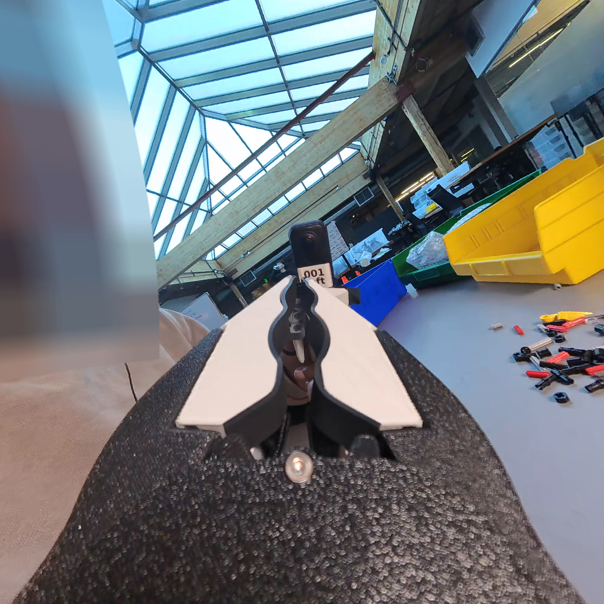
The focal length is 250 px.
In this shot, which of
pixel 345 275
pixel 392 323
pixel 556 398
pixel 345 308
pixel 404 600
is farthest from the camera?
pixel 345 275

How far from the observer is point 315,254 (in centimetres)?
29.8

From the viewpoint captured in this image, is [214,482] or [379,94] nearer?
[214,482]

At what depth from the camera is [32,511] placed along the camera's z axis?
0.542 feet

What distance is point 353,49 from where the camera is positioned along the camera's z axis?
478.0 centimetres

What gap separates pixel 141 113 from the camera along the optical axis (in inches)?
180.28

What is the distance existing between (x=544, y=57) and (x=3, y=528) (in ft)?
21.143

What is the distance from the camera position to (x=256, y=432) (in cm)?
7.0

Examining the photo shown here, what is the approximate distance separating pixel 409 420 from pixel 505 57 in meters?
6.854

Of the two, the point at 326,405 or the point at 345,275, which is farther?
the point at 345,275

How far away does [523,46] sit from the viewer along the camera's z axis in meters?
4.084

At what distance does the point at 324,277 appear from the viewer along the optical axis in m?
0.307

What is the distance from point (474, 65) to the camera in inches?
179.36

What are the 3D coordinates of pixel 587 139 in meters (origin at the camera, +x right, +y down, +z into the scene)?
(4.471, -2.541, 3.988)

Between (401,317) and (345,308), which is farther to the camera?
(401,317)

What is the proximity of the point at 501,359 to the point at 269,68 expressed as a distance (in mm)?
6553

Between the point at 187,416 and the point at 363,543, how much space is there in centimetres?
4.7

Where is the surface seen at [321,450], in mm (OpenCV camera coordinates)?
(21, 160, 273)

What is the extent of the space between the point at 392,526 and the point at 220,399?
1.86 inches

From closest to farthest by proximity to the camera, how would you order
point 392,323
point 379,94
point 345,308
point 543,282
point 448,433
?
point 448,433 → point 345,308 → point 543,282 → point 392,323 → point 379,94

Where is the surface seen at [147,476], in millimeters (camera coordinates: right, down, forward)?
(-32, 37, 53)

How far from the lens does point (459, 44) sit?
444.3cm

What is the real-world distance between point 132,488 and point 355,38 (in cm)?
670.4
